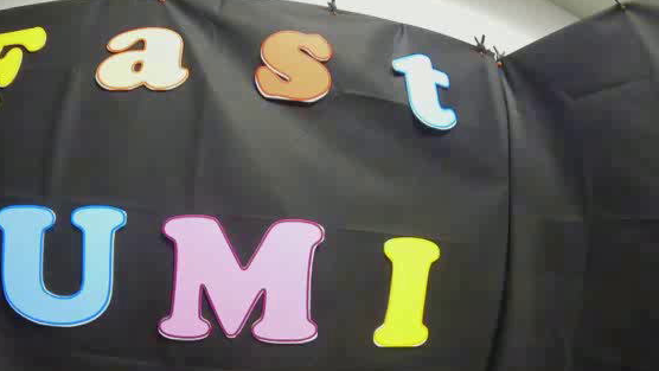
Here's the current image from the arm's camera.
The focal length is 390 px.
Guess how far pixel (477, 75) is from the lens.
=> 1.278 m or so.
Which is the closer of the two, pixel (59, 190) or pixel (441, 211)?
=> That's pixel (59, 190).
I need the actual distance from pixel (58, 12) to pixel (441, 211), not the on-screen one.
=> Somewhere around 1.378 m.
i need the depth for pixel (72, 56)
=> About 0.901 m.
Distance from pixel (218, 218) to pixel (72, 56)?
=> I'd say 0.718 m.
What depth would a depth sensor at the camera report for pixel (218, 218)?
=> Pixel (218, 218) sits about 0.863 m away.
